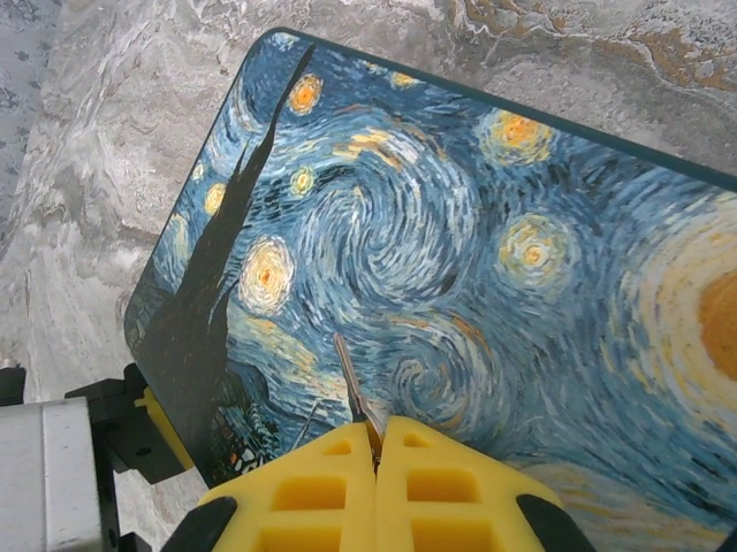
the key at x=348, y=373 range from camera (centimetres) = 10.9
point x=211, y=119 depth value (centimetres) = 30.0
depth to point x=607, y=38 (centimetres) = 15.9
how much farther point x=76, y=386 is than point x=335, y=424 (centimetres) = 23.7
